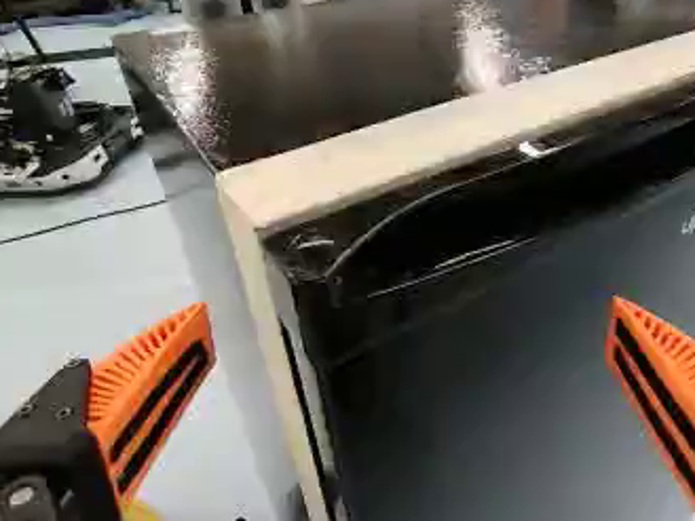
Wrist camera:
How much further away from here is the spot at (459,5) than the spot at (358,374)?
a) 24.6 centimeters b) 50.3 centimeters c) 210.5 centimeters d) 102.9 centimeters
a

Please identify which of the spot at (113,15) and the closed fridge at (324,66) is nearest the camera.
a) the closed fridge at (324,66) b) the spot at (113,15)
a

What's the as-the-crow-flies distance from the spot at (53,146) to the closed fridge at (324,66)?
a) 391.4 centimeters b) 203.9 centimeters c) 751.4 centimeters d) 1442.5 centimeters
b

